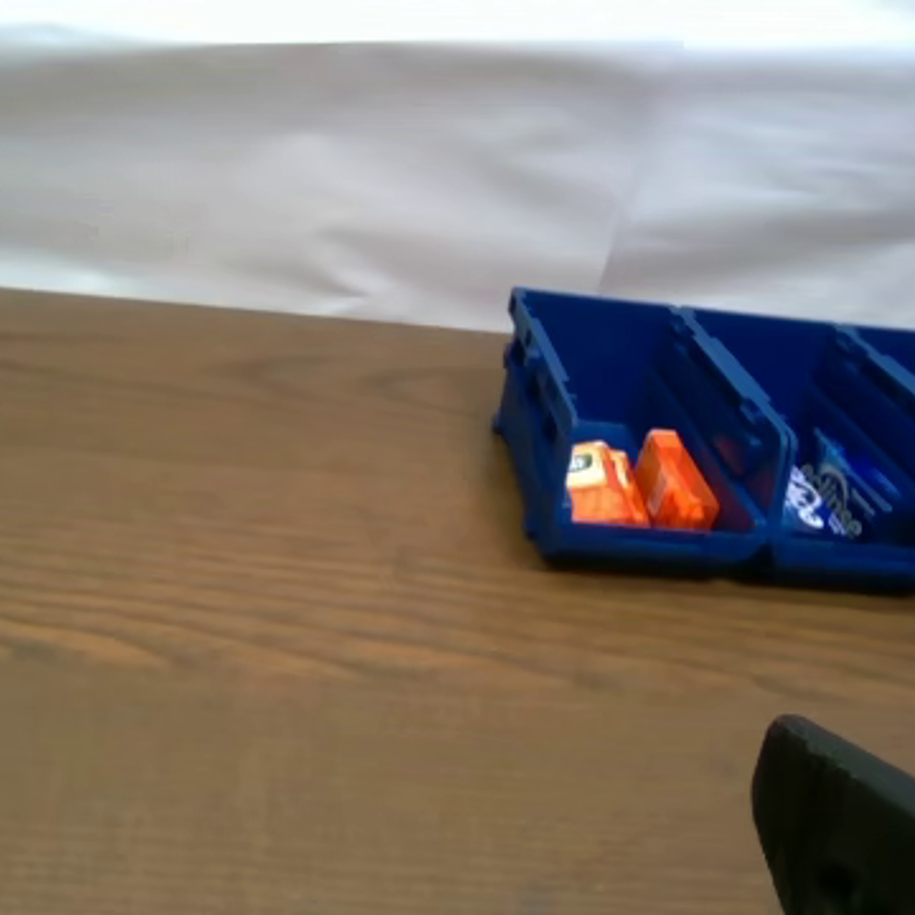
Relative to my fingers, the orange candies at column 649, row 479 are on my right.
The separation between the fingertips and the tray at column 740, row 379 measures 0.366 m.
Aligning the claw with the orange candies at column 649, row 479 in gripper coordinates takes 0.136 m right and 0.120 m down.
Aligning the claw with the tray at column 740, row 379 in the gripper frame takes 0.174 m right and 0.069 m down.
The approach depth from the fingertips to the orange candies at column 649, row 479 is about 0.305 m.
